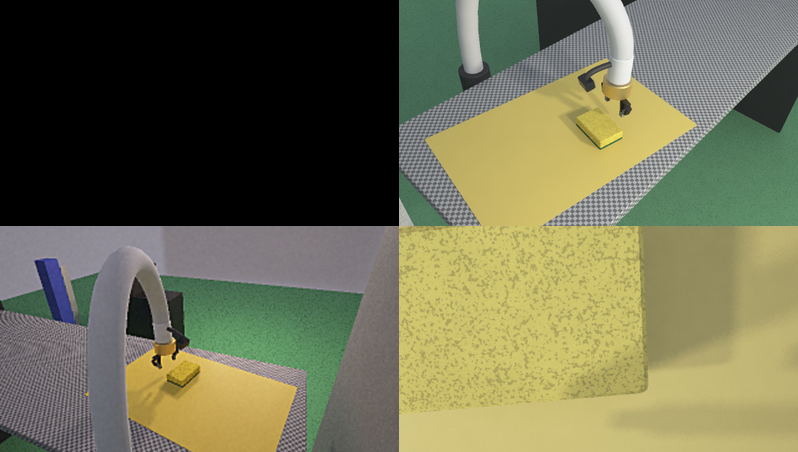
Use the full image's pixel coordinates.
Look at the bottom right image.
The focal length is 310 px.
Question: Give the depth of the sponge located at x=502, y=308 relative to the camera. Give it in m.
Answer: 0.110 m.

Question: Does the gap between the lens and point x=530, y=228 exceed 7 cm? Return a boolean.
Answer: True

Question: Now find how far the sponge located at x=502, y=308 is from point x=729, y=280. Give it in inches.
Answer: 4.0 in.

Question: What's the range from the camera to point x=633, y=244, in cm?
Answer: 11.0 cm.

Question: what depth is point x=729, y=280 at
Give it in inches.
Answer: 5.8 in.

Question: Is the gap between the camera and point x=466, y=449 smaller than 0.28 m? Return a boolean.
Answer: True

